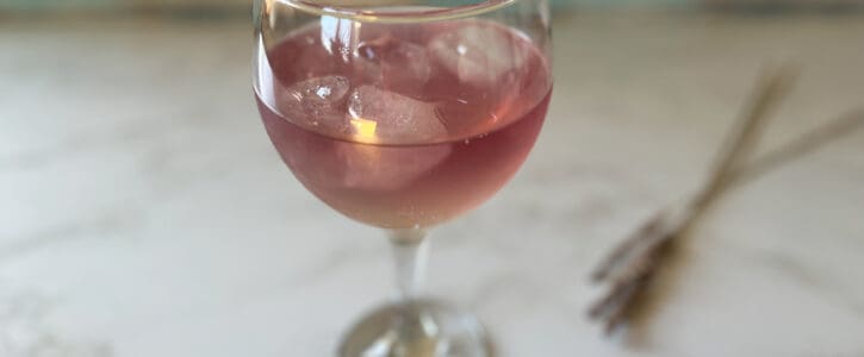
Judging by eye, the pink drink is 358 millimetres from the camera.
From the lens, the glass stem is about 442 millimetres away.
Judging by eye, the ice cube seen at (387, 164) is 358 millimetres from the camera.
